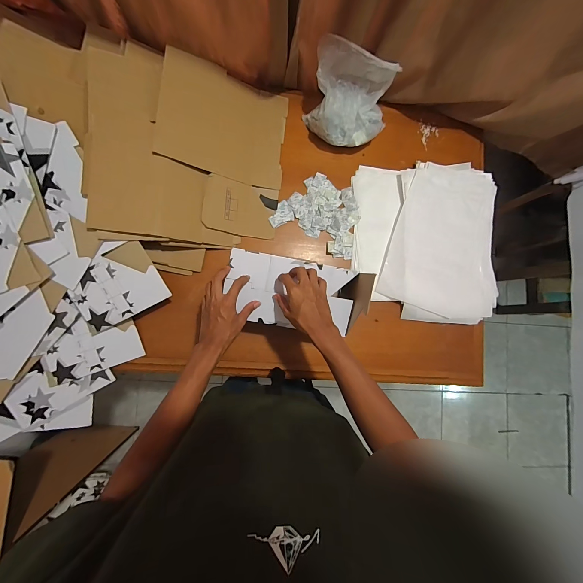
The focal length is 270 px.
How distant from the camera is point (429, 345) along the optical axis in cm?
74.0

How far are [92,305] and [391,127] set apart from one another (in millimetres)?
907

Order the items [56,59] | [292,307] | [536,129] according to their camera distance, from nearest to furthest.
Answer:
1. [292,307]
2. [56,59]
3. [536,129]

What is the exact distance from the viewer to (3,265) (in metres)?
0.537

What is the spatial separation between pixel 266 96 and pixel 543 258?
4.961 feet

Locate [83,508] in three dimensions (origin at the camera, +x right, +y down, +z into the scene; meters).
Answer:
(-0.227, 0.237, 0.297)

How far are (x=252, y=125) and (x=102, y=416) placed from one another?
141.7cm

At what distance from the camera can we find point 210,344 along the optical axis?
1.604 feet

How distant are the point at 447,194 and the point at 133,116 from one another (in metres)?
0.802

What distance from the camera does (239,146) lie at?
2.447 feet

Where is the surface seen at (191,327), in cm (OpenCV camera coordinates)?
(-25.7, 9.3, 70.2)

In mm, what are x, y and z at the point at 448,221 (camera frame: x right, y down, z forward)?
(437, -194, 759)

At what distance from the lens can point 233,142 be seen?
734 mm

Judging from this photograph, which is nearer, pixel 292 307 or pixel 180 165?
pixel 292 307

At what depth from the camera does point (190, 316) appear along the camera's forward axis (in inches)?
27.66

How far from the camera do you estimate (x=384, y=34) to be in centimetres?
59.8

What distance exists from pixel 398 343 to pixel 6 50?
1102mm

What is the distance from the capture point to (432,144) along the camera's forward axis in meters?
0.799

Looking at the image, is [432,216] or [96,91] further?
[432,216]

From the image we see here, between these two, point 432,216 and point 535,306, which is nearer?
point 432,216

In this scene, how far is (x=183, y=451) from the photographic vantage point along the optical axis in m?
0.389

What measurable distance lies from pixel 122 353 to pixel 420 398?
149.1 centimetres

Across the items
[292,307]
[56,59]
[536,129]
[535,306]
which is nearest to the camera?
[292,307]
